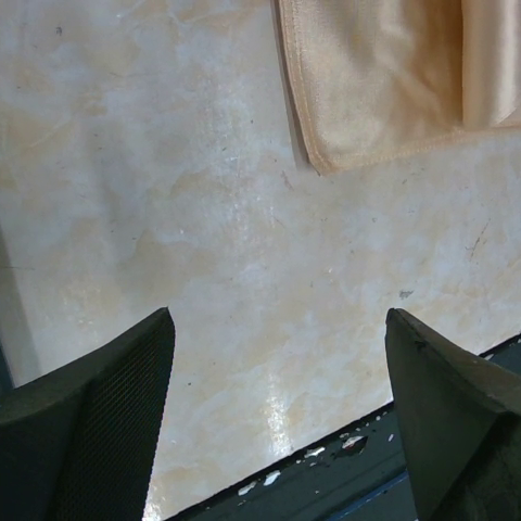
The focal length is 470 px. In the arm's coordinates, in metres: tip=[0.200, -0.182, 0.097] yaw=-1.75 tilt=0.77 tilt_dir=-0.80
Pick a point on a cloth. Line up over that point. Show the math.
Cloth: at (420, 73)
Spot straight below the gripper: (191, 259)
Gap right in the picture: about 0.131 m
Gap up in the picture: about 0.090 m
Picture right, in the arm's axes = (cos(yaw), sin(yaw)) = (cos(-1.75), sin(-1.75)) = (-0.178, -0.984)
Picture up, in the arm's axes = (-sin(yaw), cos(yaw)) = (0.984, -0.178)
Move = gap right * picture right + gap up * picture up = 0.131 * (-0.178, -0.984) + 0.090 * (0.984, -0.178) = (0.065, -0.145) m
Target = tip + move = (0.200, -0.182) + (0.065, -0.145) = (0.265, -0.327) m
Distance to move = sqrt(0.065^2 + (-0.145)^2) = 0.159 m
Lined up already (within 0.02 m)? 0.159 >= 0.02, so no
